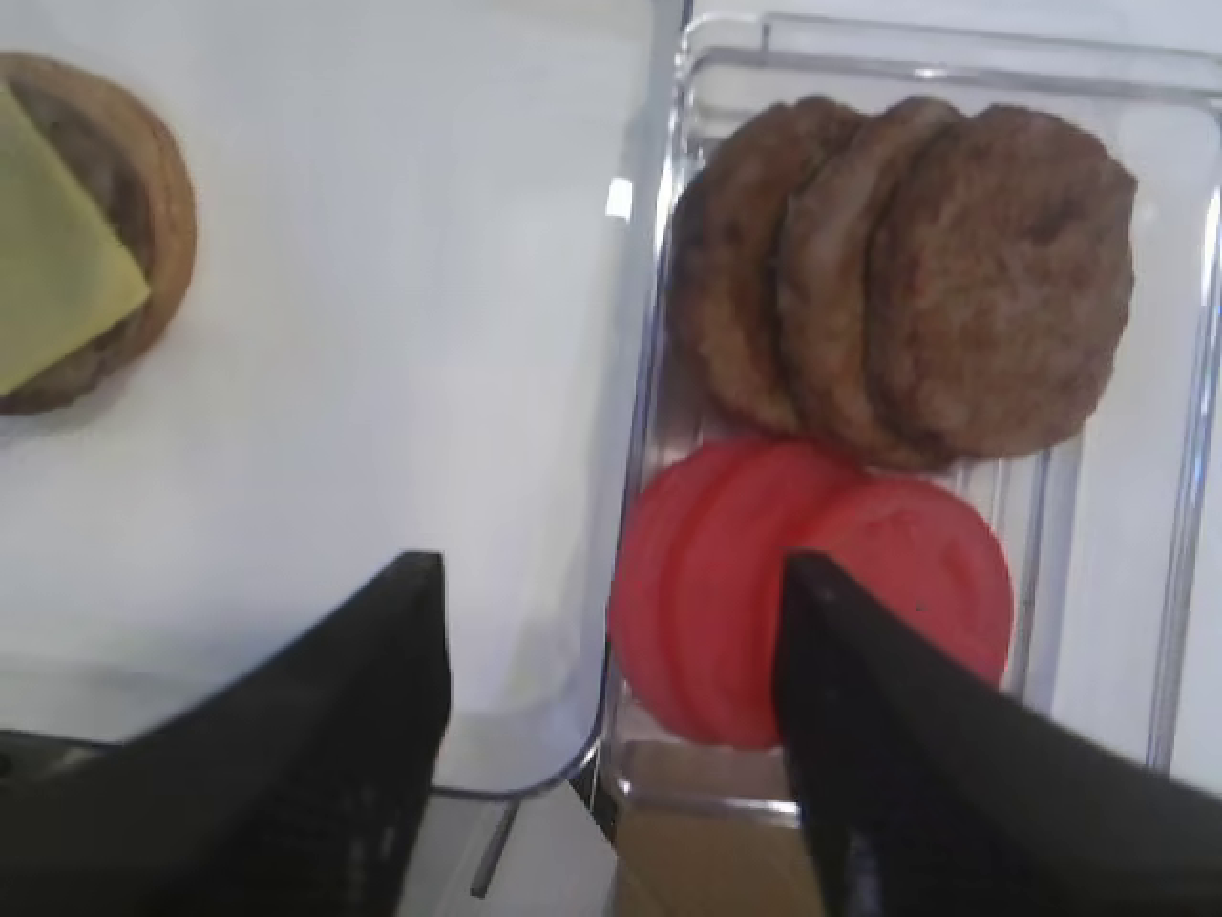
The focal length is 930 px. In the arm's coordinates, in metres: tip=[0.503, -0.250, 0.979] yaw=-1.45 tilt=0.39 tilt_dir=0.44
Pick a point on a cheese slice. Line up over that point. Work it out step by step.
Cheese slice: pixel (69, 277)
Going straight down, the gripper lands at: (662, 533)
Offset right in the picture ≈ -0.152 m
Offset up in the picture ≈ 0.062 m
Picture right, in the arm's axes = (cos(yaw), sin(yaw)) = (cos(-1.45), sin(-1.45)) = (0.121, -0.993)
Picture up, in the arm's axes = (-sin(yaw), cos(yaw)) = (0.993, 0.121)
Move = offset right · picture right + offset up · picture up = -0.152 · (0.121, -0.993) + 0.062 · (0.993, 0.121) = (0.043, 0.158) m
Target = tip + move = (0.503, -0.250) + (0.043, 0.158) = (0.546, -0.092) m
Distance to move = √(0.043² + 0.158²) = 0.164 m
Lined up before the move (within 0.02 m)? 0.164 ≥ 0.02, so no
